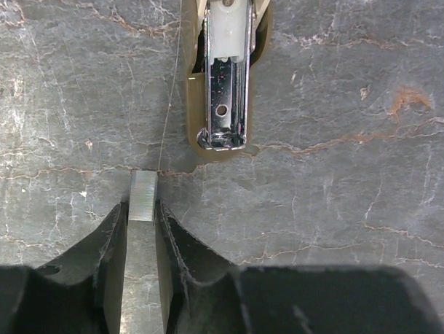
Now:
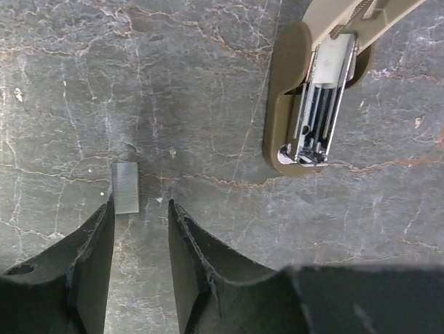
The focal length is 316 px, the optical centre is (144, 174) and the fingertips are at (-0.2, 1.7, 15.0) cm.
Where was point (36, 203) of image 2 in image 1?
out of view
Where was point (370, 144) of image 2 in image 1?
[310, 121]
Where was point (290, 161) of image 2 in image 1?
[208, 146]
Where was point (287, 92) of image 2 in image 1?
[192, 70]
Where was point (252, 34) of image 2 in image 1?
[155, 10]
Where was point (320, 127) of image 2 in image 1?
[238, 106]
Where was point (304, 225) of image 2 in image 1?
[247, 214]
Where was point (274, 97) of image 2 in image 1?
[185, 77]
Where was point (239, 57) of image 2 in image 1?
[144, 37]
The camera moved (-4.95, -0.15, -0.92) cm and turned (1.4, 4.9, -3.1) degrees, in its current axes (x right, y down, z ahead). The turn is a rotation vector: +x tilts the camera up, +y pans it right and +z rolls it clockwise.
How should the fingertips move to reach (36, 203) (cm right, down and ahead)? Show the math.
In image 1: out of view, so can't triangulate
Depth by eye ~ 15.1 cm
Right of the camera = (x - centre x) * depth / focal length = (36 - 144) * 15.1 / 316 = -5.2 cm
Down from the camera = (y - centre y) * depth / focal length = (203 - 174) * 15.1 / 316 = 1.4 cm
Offset = (right, down, depth) - fingertips = (-5.2, 1.4, 15.1) - (-0.2, 1.7, 15.0) = (-5.0, -0.3, 0.1) cm
Between the fingers? maybe
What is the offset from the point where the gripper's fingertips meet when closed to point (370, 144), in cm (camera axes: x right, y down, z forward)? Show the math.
In image 1: (310, 121)
Lens distortion: small
Without the rotation = (310, 121) rotated by (-1.4, -4.9, 3.1) degrees = (279, 139)
Parallax in x = 279 - 370 = -91 px
Pixels from centre = 279 - 144 = 135 px
Depth = (focal length * move right - pixels from centre * move ahead) / parallax = (316 * (-4.95) - 135 * (-0.92)) / (-91) = (-1564.2 - (-124.2)) / (-91) = -1440 / (-91) = 15.8 cm
Right of the camera ~ 11.5 cm
Down from the camera ~ -1.5 cm
Offset = (right, down, depth) - fingertips = (11.5, -1.5, 15.8) - (-0.2, 1.7, 15.0) = (11.7, -3.2, 0.8) cm
Between the fingers? no
